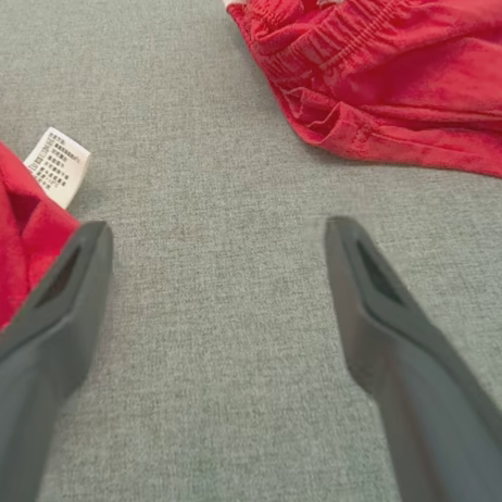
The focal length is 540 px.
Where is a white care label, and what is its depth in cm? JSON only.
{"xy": [58, 166], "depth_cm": 20.8}
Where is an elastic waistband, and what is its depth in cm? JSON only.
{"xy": [353, 33], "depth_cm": 20.1}
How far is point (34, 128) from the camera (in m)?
0.25
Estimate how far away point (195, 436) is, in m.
0.16
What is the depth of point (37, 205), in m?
0.19
